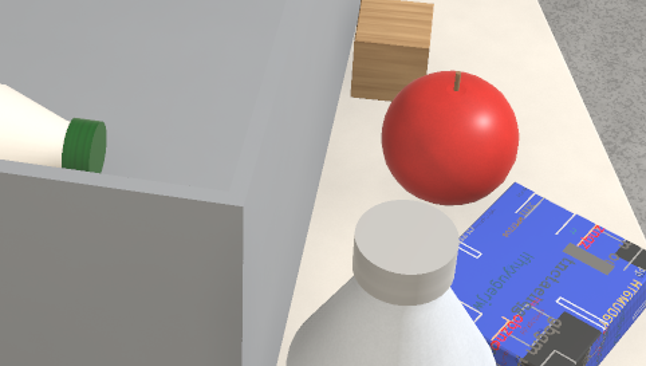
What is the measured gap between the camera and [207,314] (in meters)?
0.500

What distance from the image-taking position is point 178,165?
72.0 centimetres

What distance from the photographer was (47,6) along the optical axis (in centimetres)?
80.9

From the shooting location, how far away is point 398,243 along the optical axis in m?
0.420

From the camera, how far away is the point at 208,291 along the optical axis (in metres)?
0.492

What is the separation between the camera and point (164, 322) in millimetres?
507

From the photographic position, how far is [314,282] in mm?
672

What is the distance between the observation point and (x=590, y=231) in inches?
26.10

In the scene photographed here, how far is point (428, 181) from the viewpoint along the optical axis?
2.232 feet
